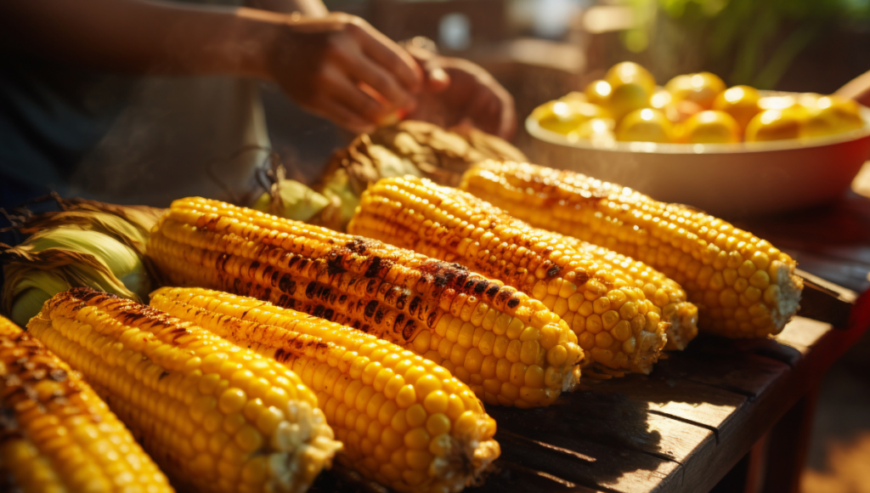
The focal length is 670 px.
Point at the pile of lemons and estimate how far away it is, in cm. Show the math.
Location: (691, 111)
Edges: (537, 109), (861, 116)
Size in pixels = sqrt((861 - 537)^2 + (116 - 109)^2) = 324 px
True size ≈ 24.4 cm
Distance from the camera = focal length * true size / size in pixels = 670 * 24.4 / 324 = 50.5 cm
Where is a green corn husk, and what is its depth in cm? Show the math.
Location: (291, 201)
Edges: (257, 201), (329, 203)
Size in pixels = sqrt((329 - 257)^2 + (203 - 201)^2) = 72 px
True size ≈ 4.2 cm
Distance from the camera = focal length * true size / size in pixels = 670 * 4.2 / 72 = 39.1 cm
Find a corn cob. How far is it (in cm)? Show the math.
Location: (374, 296)
Edges: (158, 223), (576, 365)
Size in pixels = sqrt((576 - 158)^2 + (365 - 223)^2) = 441 px
True size ≈ 17.7 cm
Distance from the camera = focal length * true size / size in pixels = 670 * 17.7 / 441 = 26.9 cm
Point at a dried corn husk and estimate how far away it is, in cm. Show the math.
Location: (403, 161)
Edges: (315, 184), (505, 141)
Size in pixels = sqrt((505 - 315)^2 + (184 - 141)^2) = 195 px
True size ≈ 13.7 cm
Distance from the camera = focal length * true size / size in pixels = 670 * 13.7 / 195 = 47.1 cm
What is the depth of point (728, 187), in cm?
43.8
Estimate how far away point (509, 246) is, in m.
0.300
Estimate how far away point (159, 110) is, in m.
0.516
